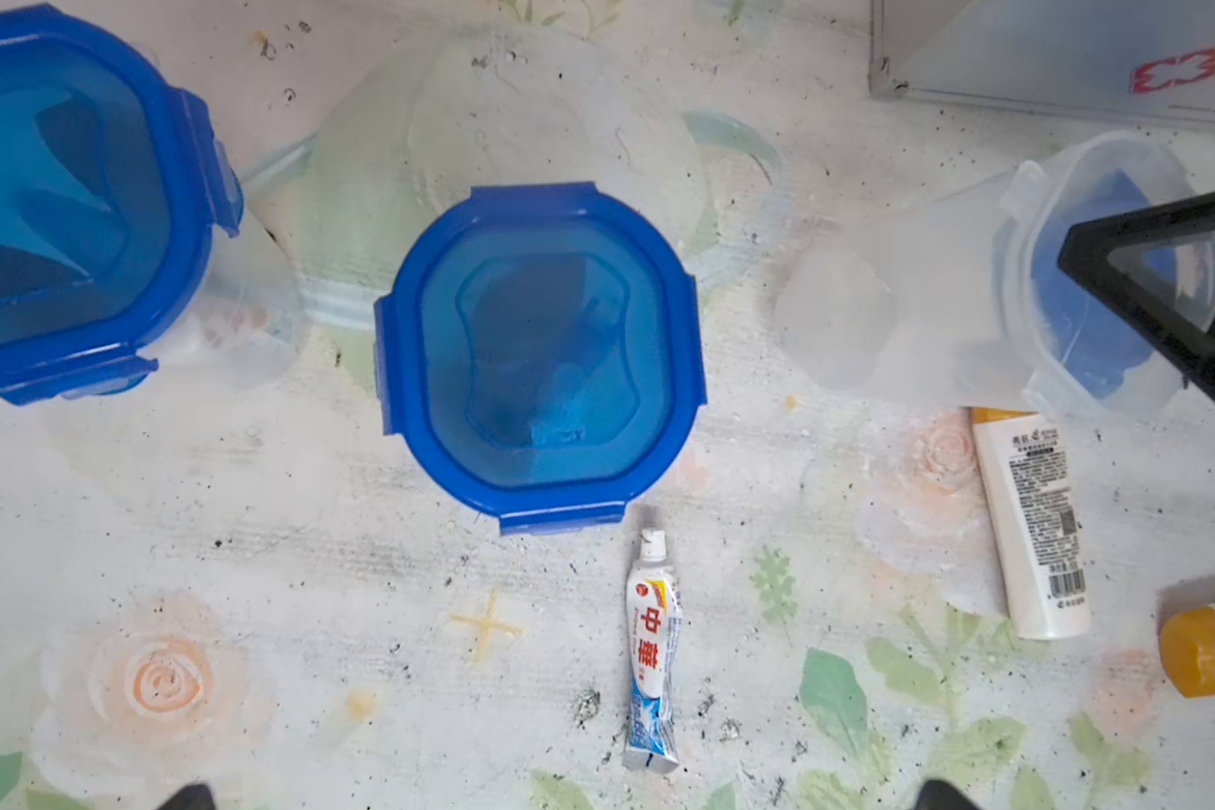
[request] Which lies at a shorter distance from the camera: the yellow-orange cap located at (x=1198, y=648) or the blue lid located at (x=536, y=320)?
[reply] Of the yellow-orange cap located at (x=1198, y=648) and the blue lid located at (x=536, y=320), the camera is closer to the blue lid.
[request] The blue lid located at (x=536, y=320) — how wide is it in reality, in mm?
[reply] The true width of the blue lid located at (x=536, y=320) is 84 millimeters.
